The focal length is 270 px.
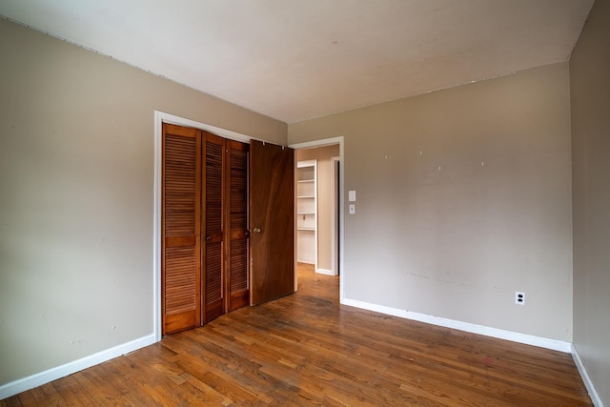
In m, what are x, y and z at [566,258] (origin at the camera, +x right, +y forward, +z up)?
(2.18, 2.26, -0.46)

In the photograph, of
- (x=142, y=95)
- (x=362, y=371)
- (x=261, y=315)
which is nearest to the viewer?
(x=362, y=371)

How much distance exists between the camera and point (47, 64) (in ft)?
6.29

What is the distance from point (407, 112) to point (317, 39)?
1.49m

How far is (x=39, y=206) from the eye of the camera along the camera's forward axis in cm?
188

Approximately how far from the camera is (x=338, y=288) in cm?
413

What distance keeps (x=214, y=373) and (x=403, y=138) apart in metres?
2.85

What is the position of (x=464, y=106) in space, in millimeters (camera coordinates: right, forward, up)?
(1585, 2695, 965)

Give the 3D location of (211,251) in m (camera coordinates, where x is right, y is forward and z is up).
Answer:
(-1.01, 2.92, -0.51)

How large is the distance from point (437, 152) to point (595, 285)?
161 centimetres

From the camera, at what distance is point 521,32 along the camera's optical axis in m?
1.91

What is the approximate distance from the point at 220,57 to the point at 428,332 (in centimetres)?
316

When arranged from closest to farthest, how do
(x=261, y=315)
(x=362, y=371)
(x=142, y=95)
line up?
(x=362, y=371) → (x=142, y=95) → (x=261, y=315)

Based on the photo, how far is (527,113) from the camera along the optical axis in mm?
2408

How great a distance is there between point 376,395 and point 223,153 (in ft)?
8.64

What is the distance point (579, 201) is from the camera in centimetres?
204

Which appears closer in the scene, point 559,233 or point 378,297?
point 559,233

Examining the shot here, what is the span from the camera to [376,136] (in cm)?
323

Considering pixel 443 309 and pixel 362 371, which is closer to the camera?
pixel 362 371

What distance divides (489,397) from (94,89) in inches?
140

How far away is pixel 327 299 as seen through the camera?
362 cm

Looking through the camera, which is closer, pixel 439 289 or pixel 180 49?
pixel 180 49

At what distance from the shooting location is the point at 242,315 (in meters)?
3.09
